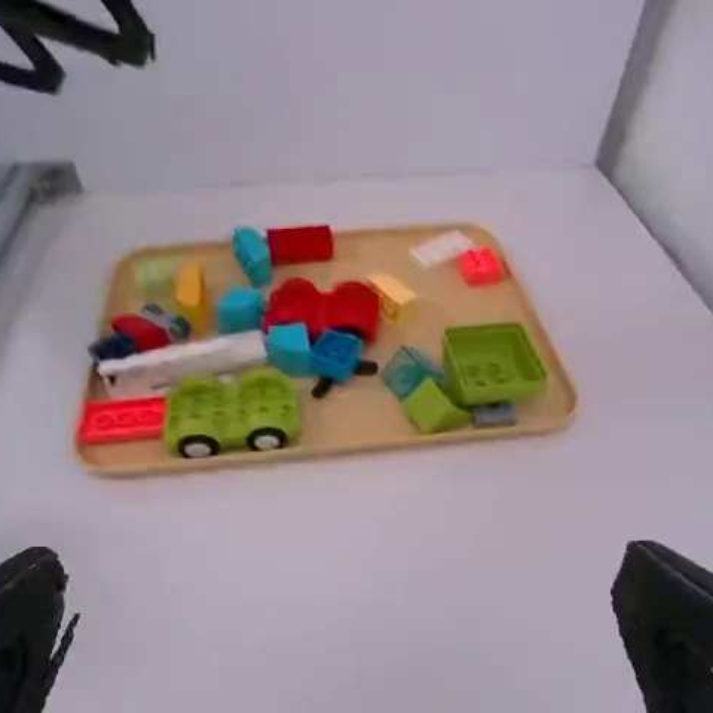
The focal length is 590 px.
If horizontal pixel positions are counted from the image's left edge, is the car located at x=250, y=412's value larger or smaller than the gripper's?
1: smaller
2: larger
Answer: 1
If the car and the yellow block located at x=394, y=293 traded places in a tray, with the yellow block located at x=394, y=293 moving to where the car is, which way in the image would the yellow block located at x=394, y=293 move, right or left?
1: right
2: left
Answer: 2
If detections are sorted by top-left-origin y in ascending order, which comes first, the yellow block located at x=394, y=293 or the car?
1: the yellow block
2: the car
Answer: 1
